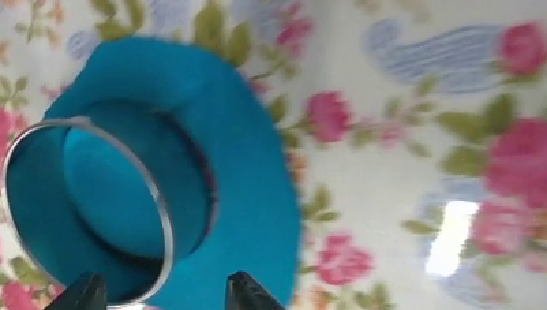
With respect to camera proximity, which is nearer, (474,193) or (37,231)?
(474,193)

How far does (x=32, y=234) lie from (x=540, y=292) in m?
0.17

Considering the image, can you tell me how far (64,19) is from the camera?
214mm

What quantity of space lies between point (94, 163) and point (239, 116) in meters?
0.06

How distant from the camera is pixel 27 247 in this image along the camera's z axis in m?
0.21

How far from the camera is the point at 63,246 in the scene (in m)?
0.22

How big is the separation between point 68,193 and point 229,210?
6.6 centimetres

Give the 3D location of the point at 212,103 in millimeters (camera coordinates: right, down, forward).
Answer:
(-21, -17, 198)

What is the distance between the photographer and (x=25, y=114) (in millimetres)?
235

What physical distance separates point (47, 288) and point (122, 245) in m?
0.07

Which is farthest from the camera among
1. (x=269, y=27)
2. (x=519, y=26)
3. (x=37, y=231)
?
(x=37, y=231)

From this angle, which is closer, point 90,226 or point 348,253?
point 348,253

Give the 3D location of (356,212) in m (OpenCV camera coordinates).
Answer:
(0.026, 0.019, 0.196)

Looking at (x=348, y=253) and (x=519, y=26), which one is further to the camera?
(x=348, y=253)

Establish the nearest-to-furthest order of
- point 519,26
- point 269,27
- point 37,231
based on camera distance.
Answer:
point 519,26 < point 269,27 < point 37,231

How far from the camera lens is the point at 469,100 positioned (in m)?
0.17

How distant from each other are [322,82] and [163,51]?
0.06 meters

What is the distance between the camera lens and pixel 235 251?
0.21 meters

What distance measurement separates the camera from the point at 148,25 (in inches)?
7.92

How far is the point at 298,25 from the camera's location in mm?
184

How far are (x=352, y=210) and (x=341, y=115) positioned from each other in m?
0.03

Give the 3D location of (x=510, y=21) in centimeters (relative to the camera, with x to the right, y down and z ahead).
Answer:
(5.9, -3.3, 16.6)

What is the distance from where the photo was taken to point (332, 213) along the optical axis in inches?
7.83
